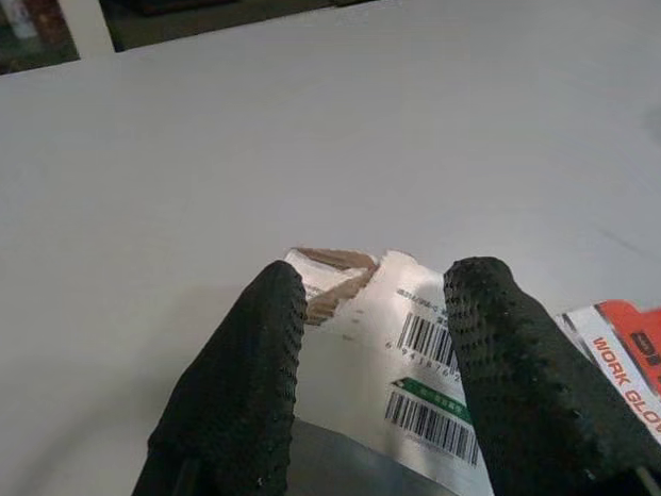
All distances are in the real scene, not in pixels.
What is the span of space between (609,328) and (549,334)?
124 millimetres

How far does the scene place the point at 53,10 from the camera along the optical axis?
703 mm

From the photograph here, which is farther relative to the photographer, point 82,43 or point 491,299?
point 82,43

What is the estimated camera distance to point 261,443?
6.2 centimetres

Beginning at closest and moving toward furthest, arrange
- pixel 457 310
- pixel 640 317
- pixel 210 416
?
pixel 210 416
pixel 457 310
pixel 640 317

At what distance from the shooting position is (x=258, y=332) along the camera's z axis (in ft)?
0.235

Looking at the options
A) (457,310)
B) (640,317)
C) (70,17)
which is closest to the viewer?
(457,310)

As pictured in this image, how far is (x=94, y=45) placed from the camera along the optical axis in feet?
2.423

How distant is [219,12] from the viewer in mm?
885

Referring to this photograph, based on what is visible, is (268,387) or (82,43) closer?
(268,387)

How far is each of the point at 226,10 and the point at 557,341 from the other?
1.004 metres

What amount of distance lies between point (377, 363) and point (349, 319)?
16 mm

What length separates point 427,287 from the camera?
133 millimetres

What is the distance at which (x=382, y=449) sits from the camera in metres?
0.110

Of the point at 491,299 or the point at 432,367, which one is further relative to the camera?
the point at 432,367

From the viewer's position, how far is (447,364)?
119 mm

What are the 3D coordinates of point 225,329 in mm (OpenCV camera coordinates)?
(-18, 14, 74)

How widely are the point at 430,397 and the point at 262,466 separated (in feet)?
0.213

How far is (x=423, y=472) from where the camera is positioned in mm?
107

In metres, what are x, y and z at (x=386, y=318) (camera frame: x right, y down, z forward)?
(0.016, 0.021, 0.128)

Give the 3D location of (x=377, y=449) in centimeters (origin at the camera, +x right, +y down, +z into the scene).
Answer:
(1.2, 5.2, 11.1)

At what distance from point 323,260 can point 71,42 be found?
32.26 inches
